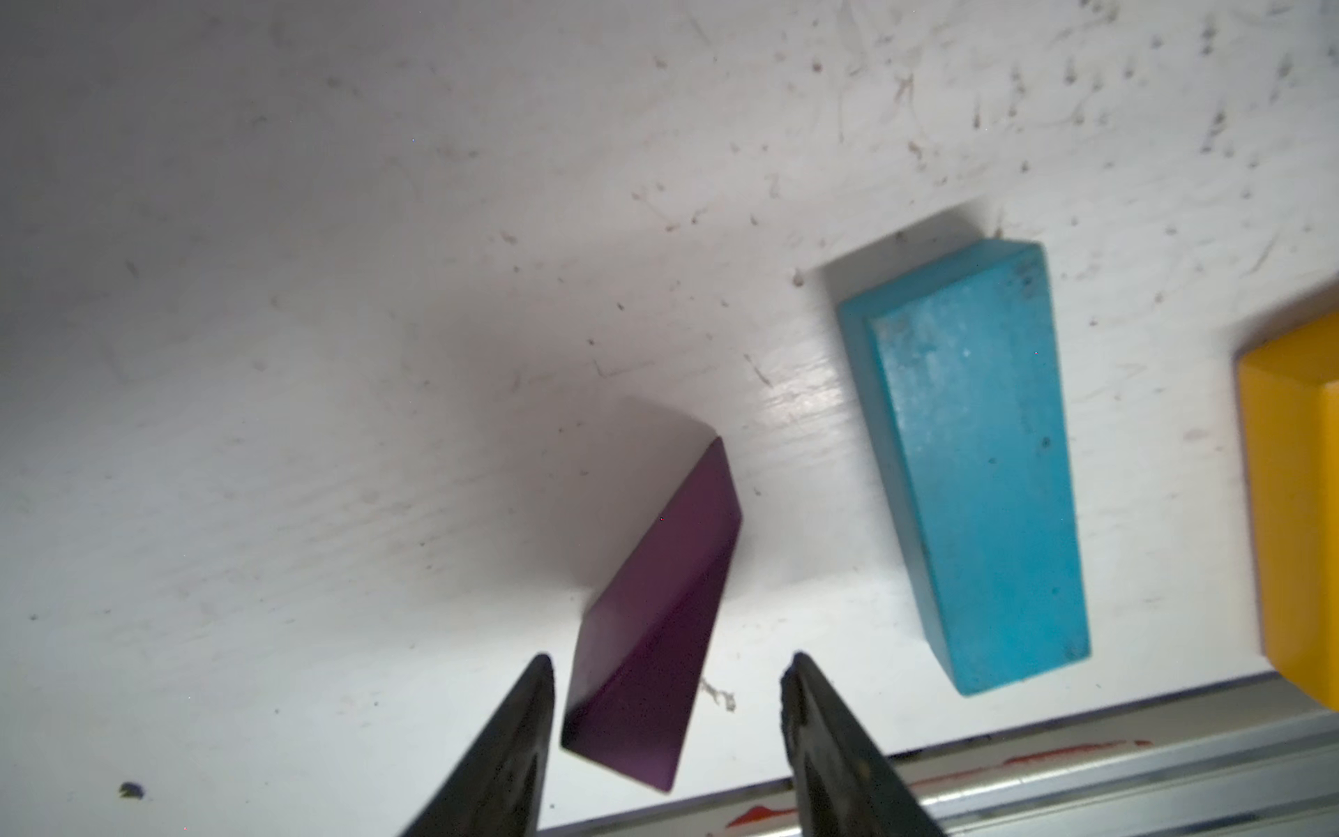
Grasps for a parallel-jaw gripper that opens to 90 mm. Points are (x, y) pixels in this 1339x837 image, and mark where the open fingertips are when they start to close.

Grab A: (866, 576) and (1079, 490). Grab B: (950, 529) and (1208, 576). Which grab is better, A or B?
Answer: A

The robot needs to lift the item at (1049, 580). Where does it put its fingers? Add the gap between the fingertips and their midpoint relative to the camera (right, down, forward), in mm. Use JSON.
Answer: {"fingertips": [[840, 526], [1086, 435]], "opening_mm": 52, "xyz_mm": [62, 15, 100]}

